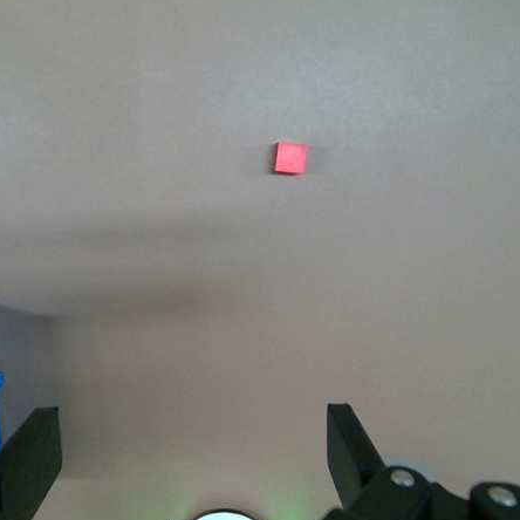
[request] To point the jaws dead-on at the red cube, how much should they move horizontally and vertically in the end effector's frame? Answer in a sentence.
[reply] The planar move that aligns the end effector with the red cube is 9.6 cm right and 12.7 cm up.
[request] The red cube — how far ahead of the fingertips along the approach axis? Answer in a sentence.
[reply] Ignoring sideways offset, the red cube is ahead of the fingertips along the gripper's axis by 40.7 cm.
